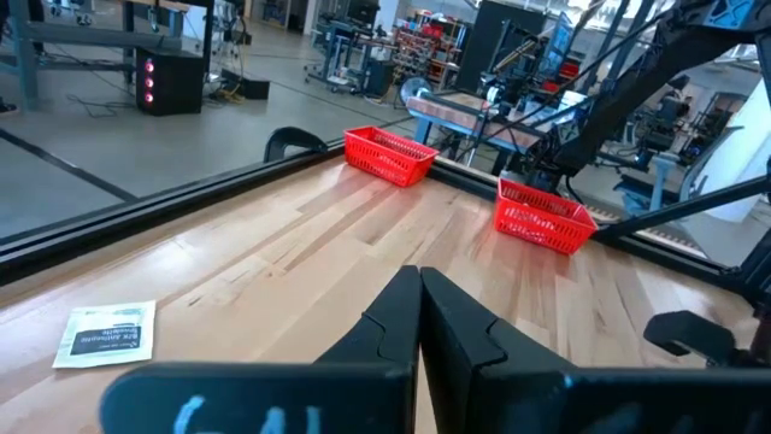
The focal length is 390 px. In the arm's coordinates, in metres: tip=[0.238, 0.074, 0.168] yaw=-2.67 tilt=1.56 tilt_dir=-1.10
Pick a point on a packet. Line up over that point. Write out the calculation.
Packet: at (109, 332)
Spot straight below the gripper: below the image
Gap right in the image ≈ -0.171 m
Gap up in the image ≈ 0.127 m
Image right, in the arm's axes = (cos(yaw), sin(yaw)) = (cos(-2.67), sin(-2.67)) = (-0.891, -0.454)
Image up, in the arm's axes = (-sin(yaw), cos(yaw)) = (0.454, -0.891)
Move = gap right * image right + gap up * image up = -0.171 * (-0.891, -0.454) + 0.127 * (0.454, -0.891) = (0.210, -0.036) m
New position = tip + move = (0.238, 0.074) + (0.210, -0.036) = (0.448, 0.038) m
Distance to move = sqrt(0.210^2 + (-0.036)^2) = 0.213 m
Lined up to begin with (within 0.02 m)? 0.213 >= 0.02, so no
